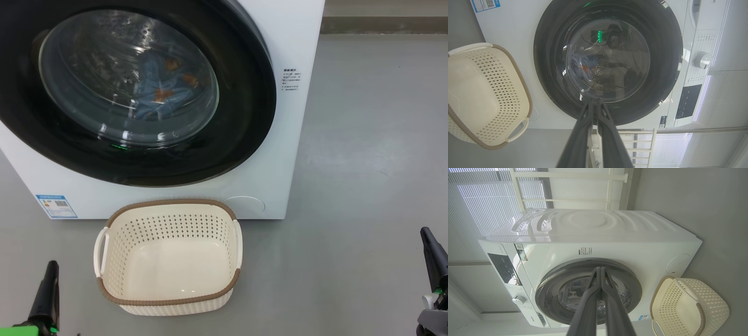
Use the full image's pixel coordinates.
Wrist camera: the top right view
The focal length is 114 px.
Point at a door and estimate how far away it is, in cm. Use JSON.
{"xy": [658, 58], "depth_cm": 36.7}
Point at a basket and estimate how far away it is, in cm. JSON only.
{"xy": [494, 77], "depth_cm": 42.4}
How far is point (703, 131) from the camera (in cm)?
76.2
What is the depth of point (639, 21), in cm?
33.7
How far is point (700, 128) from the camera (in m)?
0.748
